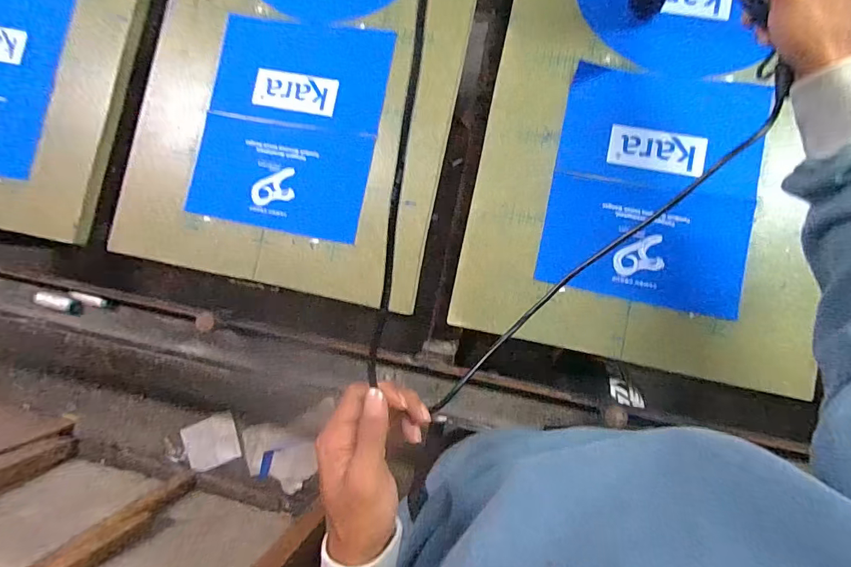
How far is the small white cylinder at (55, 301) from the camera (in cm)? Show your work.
Opposite edges: (33, 295), (82, 310)
Actual span: about 7.2 cm
Apparent span = sqrt((82 - 33)^2 + (310 - 295)^2) = 51 px
Focal length: about 430 px
Distance = focal length * actual span / apparent span = 430 * 7.2 / 51 = 60.7 cm
